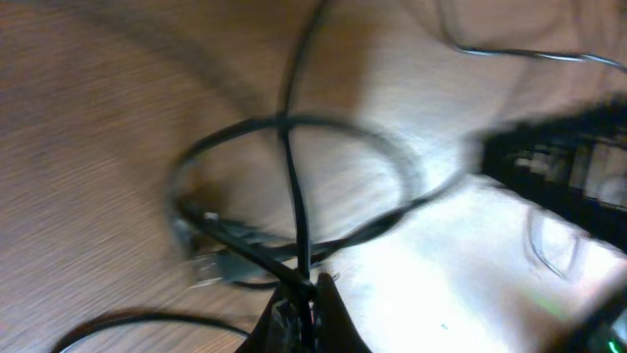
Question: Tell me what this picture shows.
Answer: A blurry close-up shows black cables looped and crossing over a brown surface, with a dark object at the right.

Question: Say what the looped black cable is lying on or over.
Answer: The looped black cable is over a brown, wood-like surface.

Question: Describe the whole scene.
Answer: Black cables loop and cross over a brown, wood-like surface that is brightly lit towards the lower right. A dark, out-of-focus structure with openings juts in from the right, and dark pointed shapes, perhaps part of the gripper, sit at the bottom edge. Much of the view is blurred.

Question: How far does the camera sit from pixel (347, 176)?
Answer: It's about 18.0 centimetres away.

